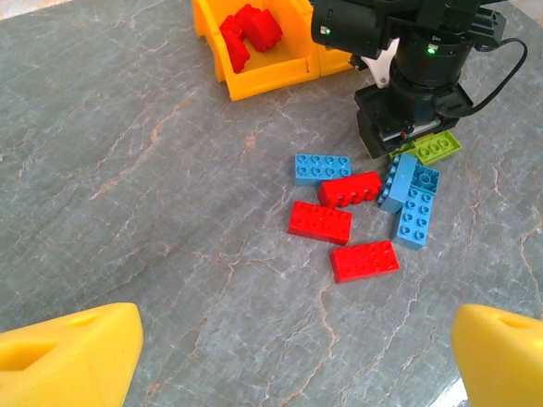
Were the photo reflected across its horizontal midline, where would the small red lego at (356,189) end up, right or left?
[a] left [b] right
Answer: [b]
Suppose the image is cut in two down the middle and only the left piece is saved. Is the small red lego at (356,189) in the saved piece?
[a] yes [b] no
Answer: [b]
